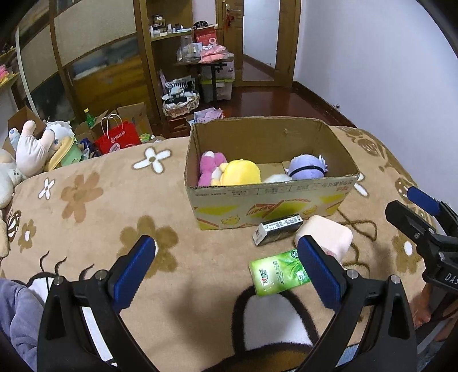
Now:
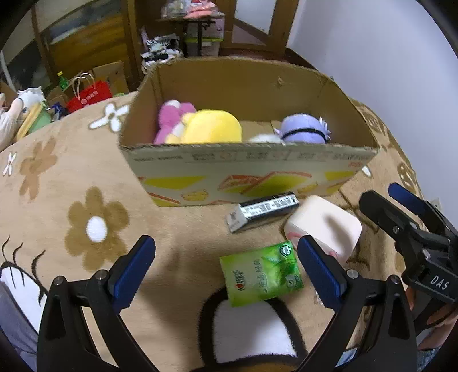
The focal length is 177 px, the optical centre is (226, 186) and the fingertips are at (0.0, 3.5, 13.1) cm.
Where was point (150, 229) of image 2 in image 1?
[195, 246]
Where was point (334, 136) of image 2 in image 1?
[330, 168]
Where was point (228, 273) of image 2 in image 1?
[255, 272]
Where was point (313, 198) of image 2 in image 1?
[314, 217]
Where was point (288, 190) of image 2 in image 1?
[295, 213]
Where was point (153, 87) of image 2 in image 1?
[194, 143]
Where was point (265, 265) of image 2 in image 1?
[281, 264]
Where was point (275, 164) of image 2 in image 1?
[283, 194]
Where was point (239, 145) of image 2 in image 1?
[260, 185]
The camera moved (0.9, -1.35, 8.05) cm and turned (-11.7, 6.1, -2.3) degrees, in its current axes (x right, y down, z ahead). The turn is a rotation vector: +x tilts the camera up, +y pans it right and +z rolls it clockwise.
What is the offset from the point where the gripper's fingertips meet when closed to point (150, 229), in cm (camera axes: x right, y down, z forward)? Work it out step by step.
In image 1: (195, 246)
Lens distortion: too large to triangulate
Depth ≈ 18.5 cm
Right of the camera ≈ -8.7 cm
Down from the camera ≈ 4.8 cm
From the fingertips = (right, down, depth) - fingertips = (-8.7, 4.8, 18.5) - (0.0, 3.5, 13.1) = (-8.7, 1.3, 5.4) cm
Between the fingers? no
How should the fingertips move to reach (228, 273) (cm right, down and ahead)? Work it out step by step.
In image 1: (255, 272)
Lens distortion: small
With the camera's turn undone = (255, 272) rotated by (11.7, -6.1, 2.3) degrees = (232, 231)
Disparity in y = 231 - 273 = -42 px
Pixels from centre = 231 - 186 = 45 px
Depth = (focal length × move down - pixels from centre × move ahead) / disparity = (177 × (-1.35) - 45 × 8.05) / (-42) = (-238.95 - 362.25) / (-42) = -601.2 / (-42) = 14.3 cm
Right of the camera ≈ 0.1 cm
Down from the camera ≈ 7.7 cm
From the fingertips = (right, down, depth) - fingertips = (0.1, 7.7, 14.3) - (0.0, 3.5, 13.1) = (0.1, 4.2, 1.2) cm
Between the fingers? no
